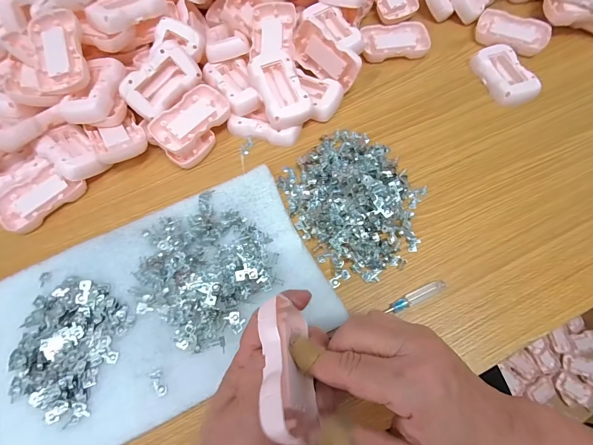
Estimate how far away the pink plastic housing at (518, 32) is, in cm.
42.4
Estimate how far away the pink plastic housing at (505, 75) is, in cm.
39.6
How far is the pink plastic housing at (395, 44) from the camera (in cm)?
43.0
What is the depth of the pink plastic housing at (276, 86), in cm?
36.6
